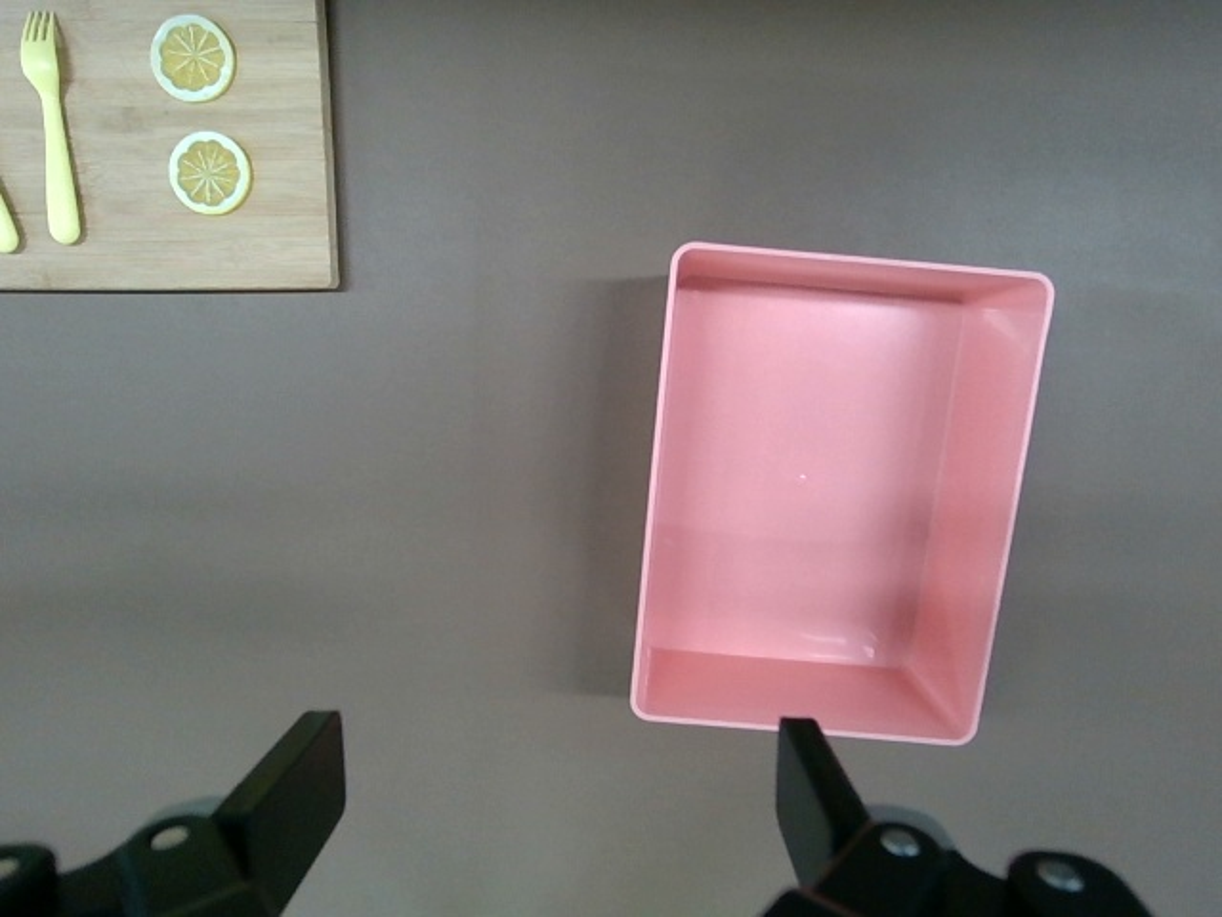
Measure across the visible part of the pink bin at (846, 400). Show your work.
Physical span ≈ 25.7 cm
Edge pixels: (651, 478), (1014, 513)
Span in pixels = sqrt((1014 - 651)^2 + (513 - 478)^2) = 365 px
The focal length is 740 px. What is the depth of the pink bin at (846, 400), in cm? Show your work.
Distance from the camera = focal length * physical span / span in pixels = 740 * 25.7 / 365 = 52.1 cm
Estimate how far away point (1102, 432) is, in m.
0.575
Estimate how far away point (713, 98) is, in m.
0.540
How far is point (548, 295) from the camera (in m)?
0.565
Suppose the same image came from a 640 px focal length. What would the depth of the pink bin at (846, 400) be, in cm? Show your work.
Distance from the camera = focal length * physical span / span in pixels = 640 * 25.7 / 365 = 45.1 cm
